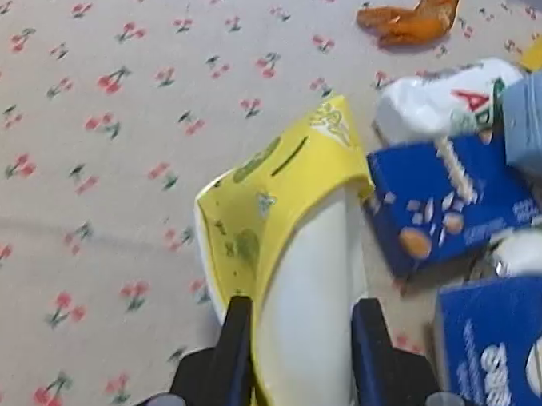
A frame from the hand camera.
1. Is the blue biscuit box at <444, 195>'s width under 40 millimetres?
No
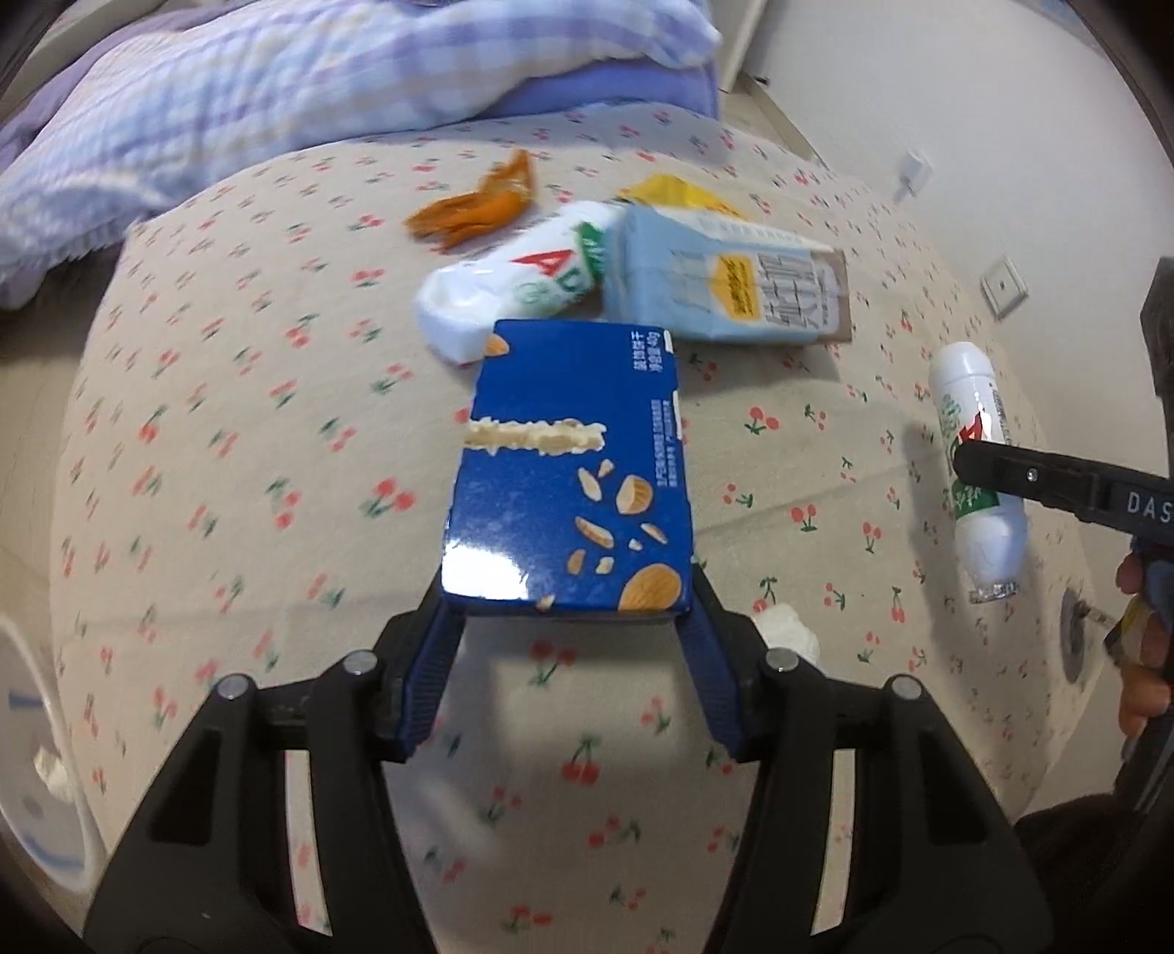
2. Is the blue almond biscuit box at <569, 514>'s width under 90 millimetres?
Yes
